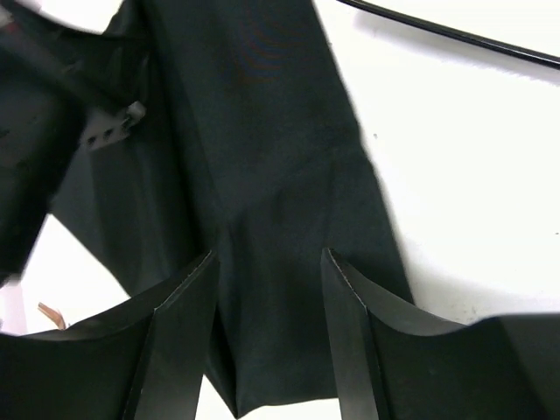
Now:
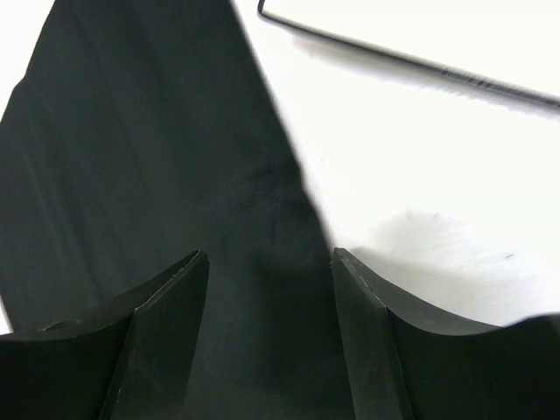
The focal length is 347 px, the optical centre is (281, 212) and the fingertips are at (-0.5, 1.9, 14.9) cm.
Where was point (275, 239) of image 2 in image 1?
[332, 199]
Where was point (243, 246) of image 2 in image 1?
[299, 205]
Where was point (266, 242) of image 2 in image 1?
[323, 201]
